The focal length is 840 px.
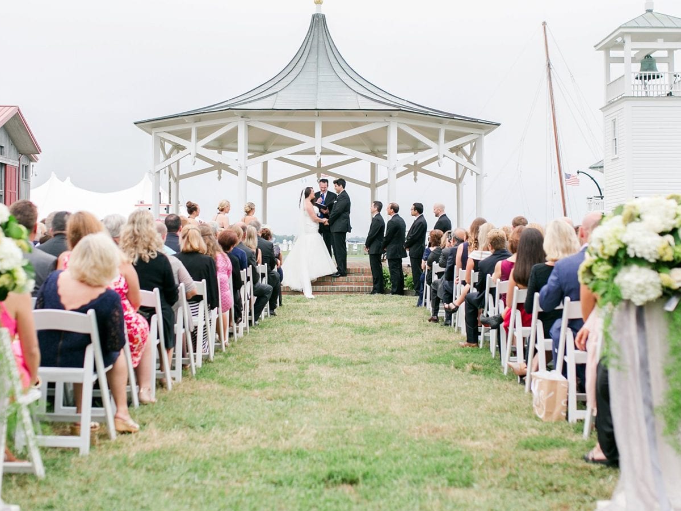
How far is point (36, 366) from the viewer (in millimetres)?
4655

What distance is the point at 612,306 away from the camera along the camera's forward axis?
394 cm

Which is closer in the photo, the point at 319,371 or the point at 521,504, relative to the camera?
the point at 521,504

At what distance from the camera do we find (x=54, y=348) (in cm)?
562

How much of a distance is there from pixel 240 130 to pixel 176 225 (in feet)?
32.8

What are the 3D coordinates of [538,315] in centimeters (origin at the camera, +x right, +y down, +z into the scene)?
(169, 51, 724)

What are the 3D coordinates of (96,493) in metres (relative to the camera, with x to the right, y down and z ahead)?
(-1.27, 1.23, 4.43)

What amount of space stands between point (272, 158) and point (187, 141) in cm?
249

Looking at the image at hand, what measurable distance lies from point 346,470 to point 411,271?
14.7 metres

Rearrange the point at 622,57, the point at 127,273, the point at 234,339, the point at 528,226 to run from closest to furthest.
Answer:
1. the point at 127,273
2. the point at 528,226
3. the point at 234,339
4. the point at 622,57

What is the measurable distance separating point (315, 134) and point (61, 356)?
15.0 metres

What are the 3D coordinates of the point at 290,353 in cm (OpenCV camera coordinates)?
(-57, 110, 953)

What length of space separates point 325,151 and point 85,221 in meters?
16.9

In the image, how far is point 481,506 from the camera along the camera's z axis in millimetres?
4218

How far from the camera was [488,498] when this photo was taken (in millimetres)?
4363

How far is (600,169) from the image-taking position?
177 ft

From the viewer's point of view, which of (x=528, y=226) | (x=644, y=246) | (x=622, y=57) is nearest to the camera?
(x=644, y=246)

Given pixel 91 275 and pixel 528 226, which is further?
pixel 528 226

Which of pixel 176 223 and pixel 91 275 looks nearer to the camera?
pixel 91 275

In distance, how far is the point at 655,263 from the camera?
3.78m

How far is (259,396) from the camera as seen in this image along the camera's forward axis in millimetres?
7146

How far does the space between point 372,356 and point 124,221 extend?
10.5 ft

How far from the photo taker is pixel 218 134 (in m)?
19.1
